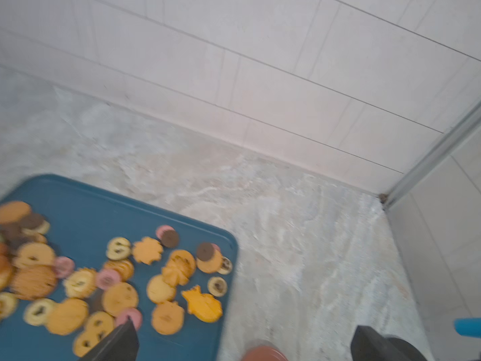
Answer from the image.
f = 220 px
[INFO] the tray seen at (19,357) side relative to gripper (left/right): Left.
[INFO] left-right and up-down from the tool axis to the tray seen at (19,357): 26 centimetres to the left / 17 centimetres down.
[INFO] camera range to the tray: 26 centimetres.
